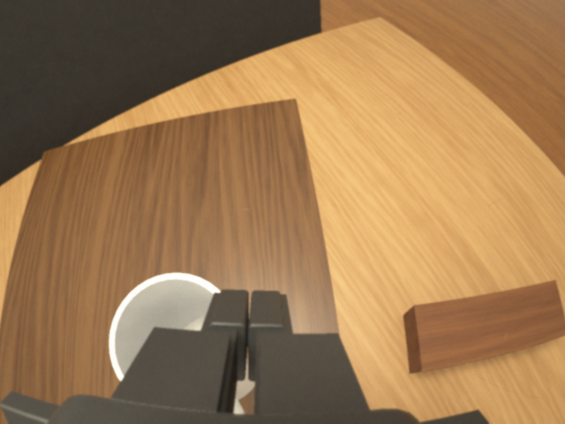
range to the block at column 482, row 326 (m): 0.188
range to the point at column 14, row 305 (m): 0.250
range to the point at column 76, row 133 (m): 0.535
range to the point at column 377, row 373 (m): 0.208
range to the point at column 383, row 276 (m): 0.243
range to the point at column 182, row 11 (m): 0.464
